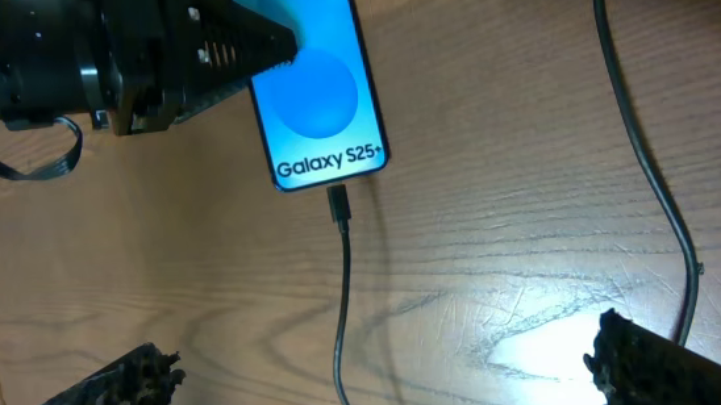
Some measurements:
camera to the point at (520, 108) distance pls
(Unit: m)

0.232 m

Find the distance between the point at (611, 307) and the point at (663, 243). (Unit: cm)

4.2 cm

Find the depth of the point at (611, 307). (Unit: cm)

22.4 cm

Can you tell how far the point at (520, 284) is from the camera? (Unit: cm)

24.7 cm

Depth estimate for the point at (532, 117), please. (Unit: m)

0.230 m

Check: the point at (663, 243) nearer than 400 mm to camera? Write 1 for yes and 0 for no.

1

